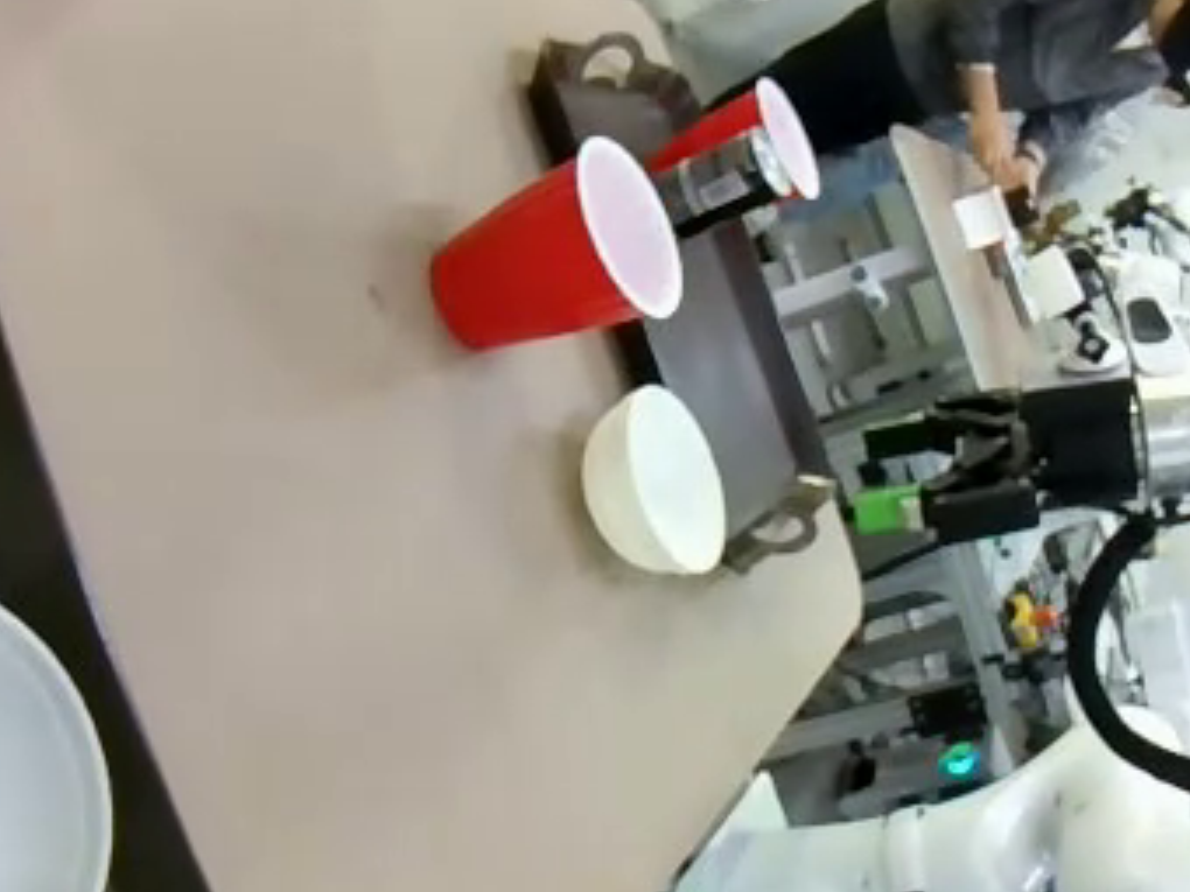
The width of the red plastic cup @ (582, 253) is 79 mm.
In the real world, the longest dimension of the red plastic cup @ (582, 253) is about 127 mm.
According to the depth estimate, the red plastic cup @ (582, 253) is 614 mm from the camera.
